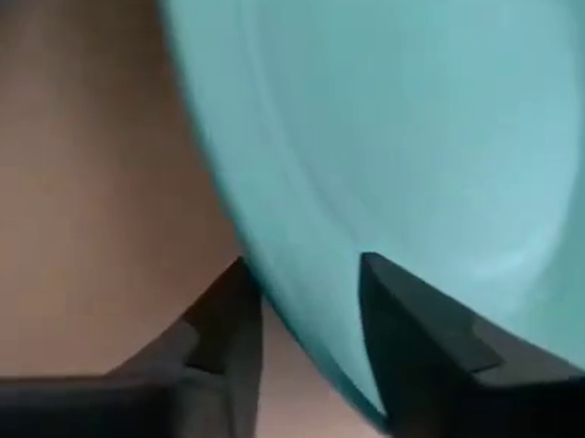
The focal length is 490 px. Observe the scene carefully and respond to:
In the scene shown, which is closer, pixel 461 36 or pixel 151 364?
pixel 151 364

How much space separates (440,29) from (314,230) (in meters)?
0.09

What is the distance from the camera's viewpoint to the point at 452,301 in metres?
0.08

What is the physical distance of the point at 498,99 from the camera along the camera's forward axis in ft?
0.56

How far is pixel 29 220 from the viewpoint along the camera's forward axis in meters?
0.09

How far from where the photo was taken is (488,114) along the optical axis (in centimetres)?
16.7

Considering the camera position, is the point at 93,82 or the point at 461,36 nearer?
the point at 93,82

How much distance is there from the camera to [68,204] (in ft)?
0.30

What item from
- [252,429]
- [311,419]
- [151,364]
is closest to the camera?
[151,364]

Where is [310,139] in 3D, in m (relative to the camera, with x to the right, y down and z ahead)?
(0.004, -0.020, 0.122)

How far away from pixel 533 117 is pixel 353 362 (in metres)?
0.12

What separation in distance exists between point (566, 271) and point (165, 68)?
15.3cm

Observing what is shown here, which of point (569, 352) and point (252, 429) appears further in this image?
point (569, 352)

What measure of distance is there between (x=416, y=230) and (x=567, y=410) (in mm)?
101

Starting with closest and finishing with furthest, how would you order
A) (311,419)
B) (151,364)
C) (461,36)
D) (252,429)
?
(151,364) → (252,429) → (311,419) → (461,36)

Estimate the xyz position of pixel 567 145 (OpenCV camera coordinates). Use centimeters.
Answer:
(10.4, -2.8, 19.0)

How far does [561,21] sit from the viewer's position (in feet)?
0.62

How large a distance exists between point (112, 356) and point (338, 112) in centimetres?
8.1

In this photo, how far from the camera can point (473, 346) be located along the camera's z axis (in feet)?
0.22

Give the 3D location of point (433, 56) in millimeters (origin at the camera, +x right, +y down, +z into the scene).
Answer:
(44, -51, 153)

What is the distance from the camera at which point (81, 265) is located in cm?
9.3

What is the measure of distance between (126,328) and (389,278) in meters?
0.05

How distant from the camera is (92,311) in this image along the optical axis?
0.09 metres
